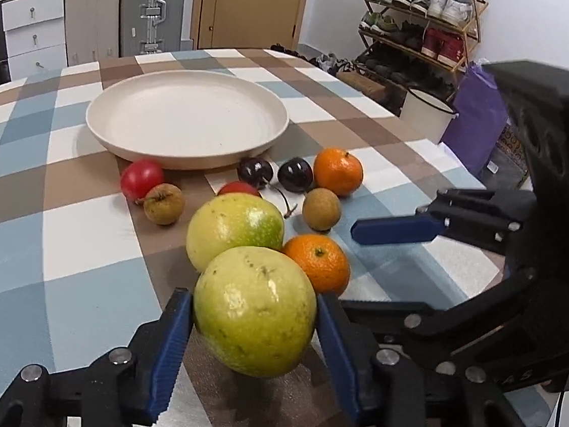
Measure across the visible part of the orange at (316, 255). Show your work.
Real span ≈ 3.7 cm
Opposite edges: (299, 235), (344, 289)
Span in the image = √((344 - 299)² + (289 - 235)²) = 70 px
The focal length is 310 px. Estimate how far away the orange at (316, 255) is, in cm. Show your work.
Depth = focal length × real span / span in the image = 310 × 3.7 / 70 = 16.4 cm
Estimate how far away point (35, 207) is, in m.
0.23
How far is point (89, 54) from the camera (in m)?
1.51
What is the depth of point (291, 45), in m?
2.65
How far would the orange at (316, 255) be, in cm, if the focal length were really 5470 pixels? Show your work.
Depth = focal length × real span / span in the image = 5470 × 3.7 / 70 = 289.1 cm
